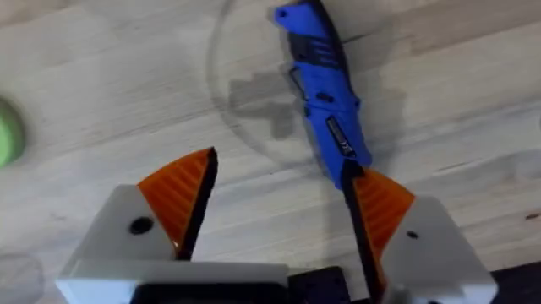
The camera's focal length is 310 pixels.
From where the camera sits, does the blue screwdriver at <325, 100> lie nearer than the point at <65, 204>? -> yep
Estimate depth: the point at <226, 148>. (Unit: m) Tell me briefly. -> Roughly 0.350 m from the viewpoint.
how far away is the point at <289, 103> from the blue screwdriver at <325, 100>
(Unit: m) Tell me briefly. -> Estimated: 0.052 m.
